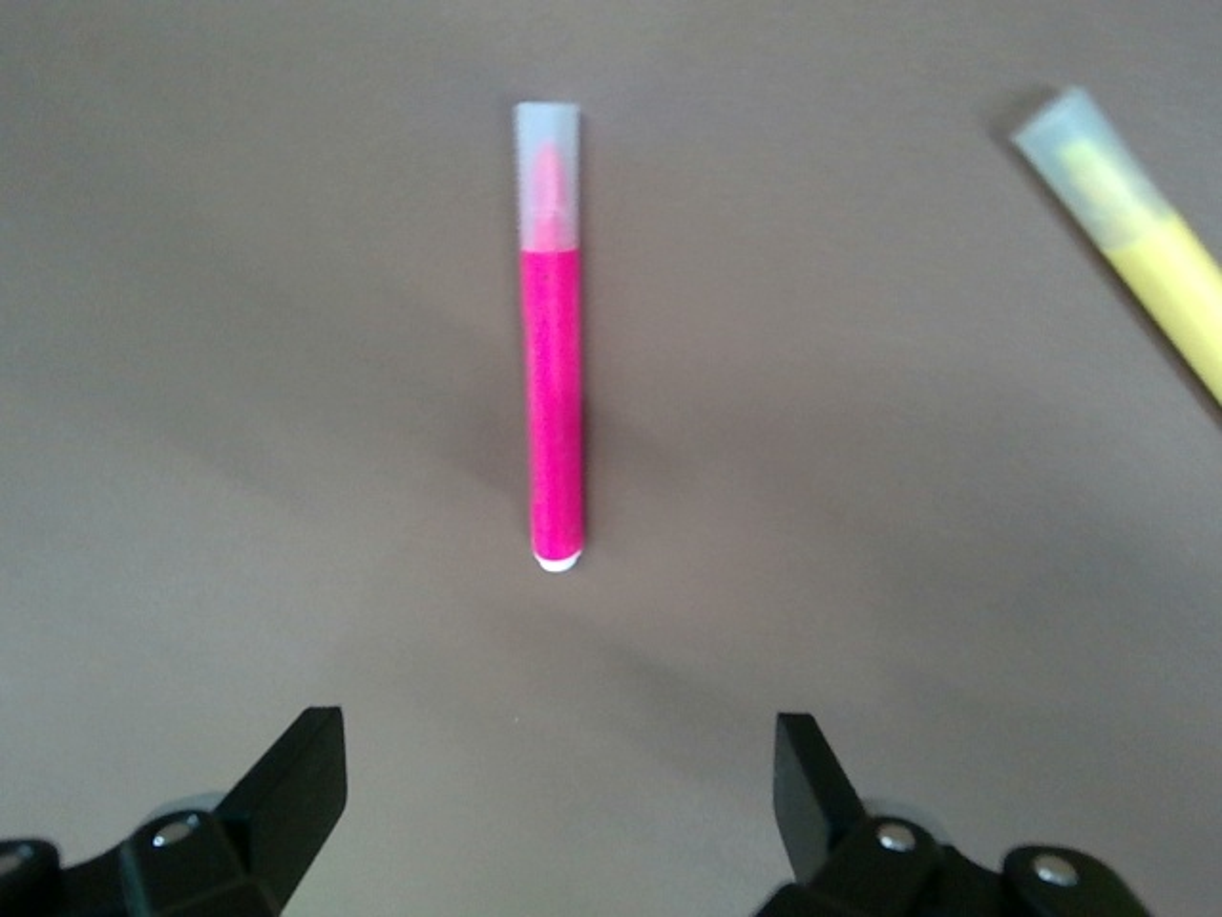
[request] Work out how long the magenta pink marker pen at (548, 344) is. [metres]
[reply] 0.133 metres, roughly.
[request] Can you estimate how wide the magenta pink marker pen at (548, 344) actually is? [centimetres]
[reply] 1.6 centimetres or so.
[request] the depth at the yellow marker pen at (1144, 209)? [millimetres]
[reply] Depth: 168 millimetres.
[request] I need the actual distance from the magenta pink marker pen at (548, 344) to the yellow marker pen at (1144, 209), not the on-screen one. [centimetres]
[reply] 14.6 centimetres
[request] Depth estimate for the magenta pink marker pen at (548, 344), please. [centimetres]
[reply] 20.1 centimetres.
